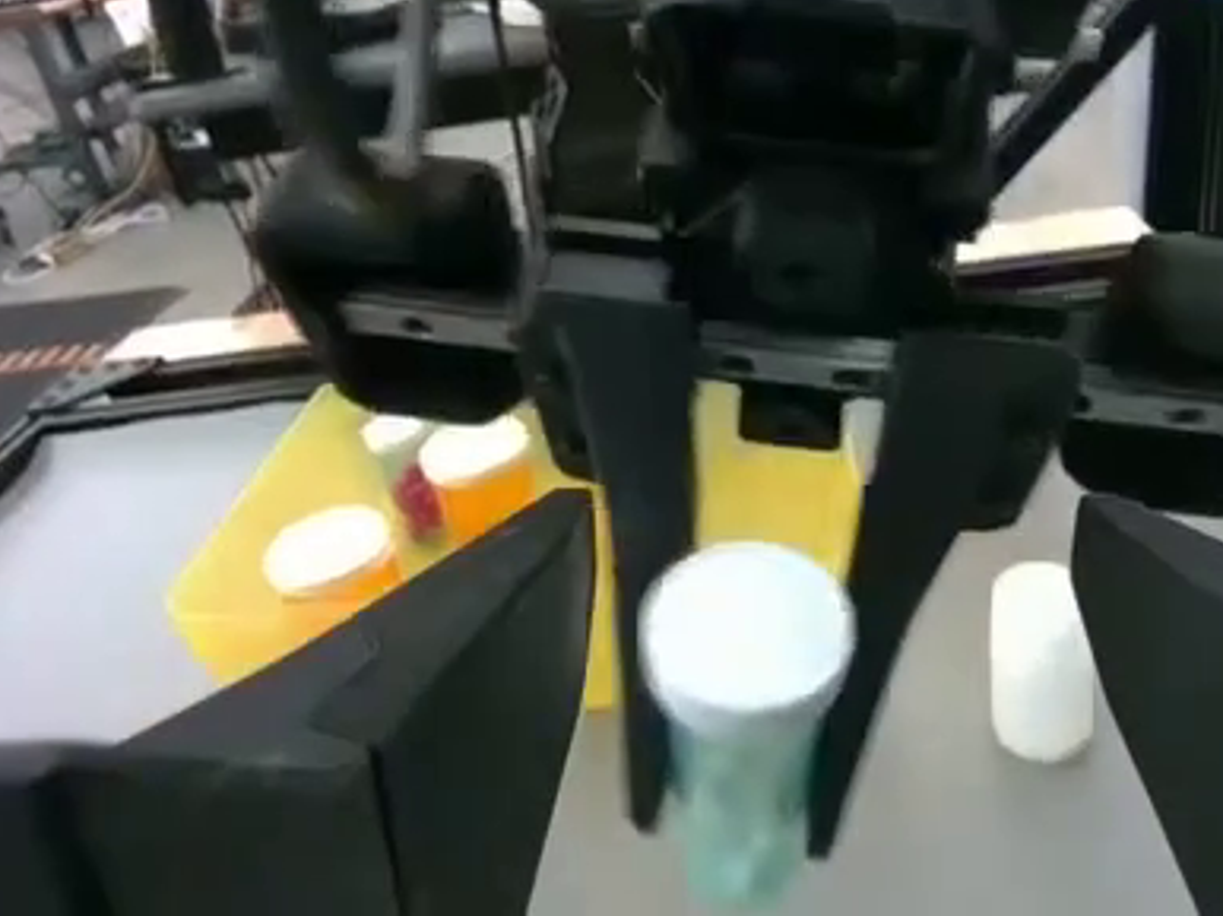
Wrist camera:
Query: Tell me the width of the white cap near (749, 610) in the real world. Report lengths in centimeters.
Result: 2.7 centimeters
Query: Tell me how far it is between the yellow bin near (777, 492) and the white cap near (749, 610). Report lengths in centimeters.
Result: 35.0 centimeters
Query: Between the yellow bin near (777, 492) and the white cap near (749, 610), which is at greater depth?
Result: the yellow bin
